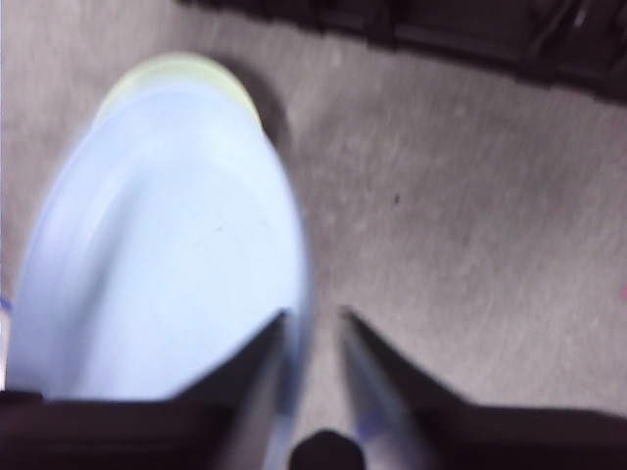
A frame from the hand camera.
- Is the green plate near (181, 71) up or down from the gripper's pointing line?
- up
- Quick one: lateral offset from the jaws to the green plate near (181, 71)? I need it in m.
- left: 0.119 meters
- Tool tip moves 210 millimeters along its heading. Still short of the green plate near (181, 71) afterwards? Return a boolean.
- true
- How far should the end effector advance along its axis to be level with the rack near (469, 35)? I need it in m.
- ~0.223 meters
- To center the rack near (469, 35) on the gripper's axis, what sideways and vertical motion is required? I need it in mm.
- right: 104 millimeters, up: 89 millimeters
